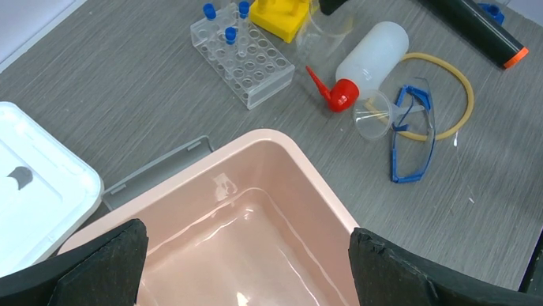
[request] Which way would a fan aimed from the blue cap at (230, 33) at the lid at (11, 190) push the air, left or right as seen by the camera?
A) left
B) right
[reply] A)
[request] In the camera view, is neither 'the gripper is right of the lid at (11, 190)' nor 'the lid at (11, 190) is left of the gripper' false?
A) no
B) yes
[reply] B)
